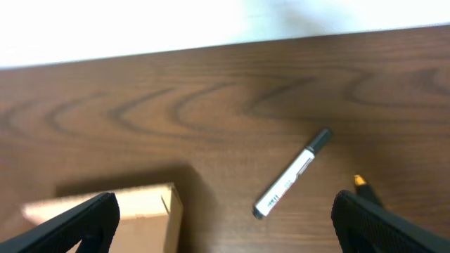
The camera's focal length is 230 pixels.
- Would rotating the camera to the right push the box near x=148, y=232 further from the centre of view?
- yes
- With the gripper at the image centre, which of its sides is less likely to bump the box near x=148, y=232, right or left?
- right
